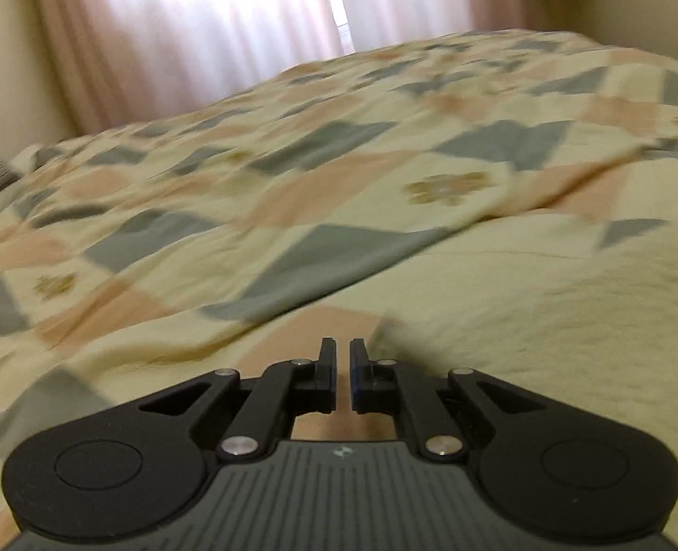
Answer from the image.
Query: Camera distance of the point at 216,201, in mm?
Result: approx. 397 mm
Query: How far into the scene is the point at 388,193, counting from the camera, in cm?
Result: approx. 29.5 cm
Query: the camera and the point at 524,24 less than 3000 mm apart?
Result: yes
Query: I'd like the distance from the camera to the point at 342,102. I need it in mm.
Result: approx. 527 mm
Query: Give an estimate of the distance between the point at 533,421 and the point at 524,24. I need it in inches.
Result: approx. 84.5 in
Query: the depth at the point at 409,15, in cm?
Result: approx. 134.1 cm
